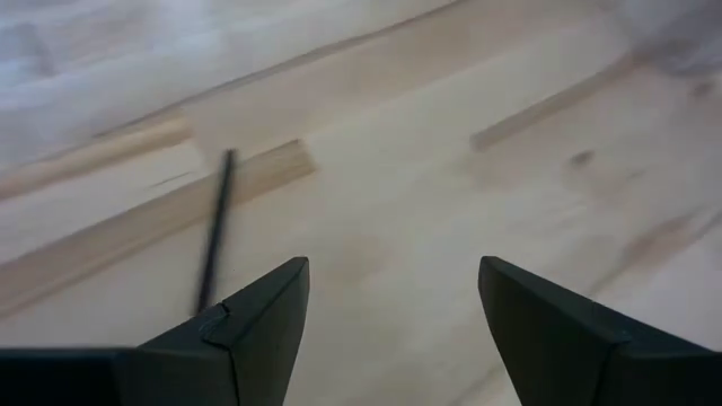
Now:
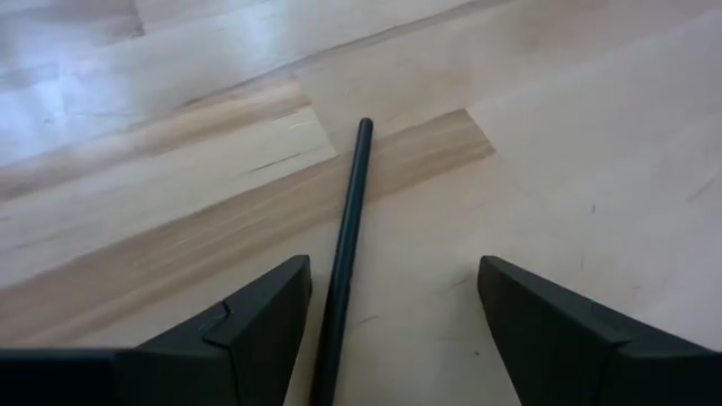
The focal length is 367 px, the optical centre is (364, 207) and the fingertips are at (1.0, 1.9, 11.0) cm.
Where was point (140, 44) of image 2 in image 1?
[54, 83]
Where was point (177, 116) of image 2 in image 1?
[91, 145]
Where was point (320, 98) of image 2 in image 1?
[200, 130]
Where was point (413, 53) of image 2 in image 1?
[268, 96]
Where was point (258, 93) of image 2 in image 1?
[153, 126]
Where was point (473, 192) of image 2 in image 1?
[301, 198]
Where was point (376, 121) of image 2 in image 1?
[239, 148]
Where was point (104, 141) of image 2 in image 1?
[32, 167]
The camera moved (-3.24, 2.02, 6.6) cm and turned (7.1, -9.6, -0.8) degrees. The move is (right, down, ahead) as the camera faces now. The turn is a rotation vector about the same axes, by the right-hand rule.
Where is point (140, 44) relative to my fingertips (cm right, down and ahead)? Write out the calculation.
In image 1: (54, 83)
Lens distortion: small
Corrected for the turn = (54, 83) rotated by (-7.1, 9.6, 0.8) degrees = (156, 139)
Disparity in y = 139 - 44 = 95 px
Pixels from centre = 139 - 207 = -68 px
Depth = (focal length · move down - pixels from centre · move ahead) / disparity = (367 · 2.02 - (-68) · 6.6) / 95 = (741.34 - (-448.8)) / 95 = 1190.14 / 95 = 12.5 cm
Right of the camera = (x - centre x) · depth / focal length = (140 - 364) · 12.5 / 367 = -7.6 cm
Down from the camera = (y - centre y) · depth / focal length = (44 - 207) · 12.5 / 367 = -5.6 cm
Offset = (right, down, depth) - fingertips = (-7.6, -5.6, 12.5) - (1.0, 1.9, 11.0) = (-8.6, -7.5, 1.5) cm
Between the fingers? no
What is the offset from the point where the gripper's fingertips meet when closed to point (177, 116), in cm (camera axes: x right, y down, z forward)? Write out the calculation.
In image 1: (91, 145)
Lens distortion: small
Corrected for the turn = (91, 145) rotated by (-7.1, 9.6, 0.8) degrees = (180, 192)
Disparity in y = 192 - 116 = 76 px
Pixels from centre = 192 - 207 = -15 px
Depth = (focal length · move down - pixels from centre · move ahead) / disparity = (367 · 2.02 - (-15) · 6.6) / 76 = (741.34 - (-99)) / 76 = 840.34 / 76 = 11.1 cm
Right of the camera = (x - centre x) · depth / focal length = (177 - 364) · 11.1 / 367 = -5.7 cm
Down from the camera = (y - centre y) · depth / focal length = (116 - 207) · 11.1 / 367 = -2.8 cm
Offset = (right, down, depth) - fingertips = (-5.7, -2.8, 11.1) - (1.0, 1.9, 11.0) = (-6.7, -4.7, 0.1) cm
Between the fingers? no
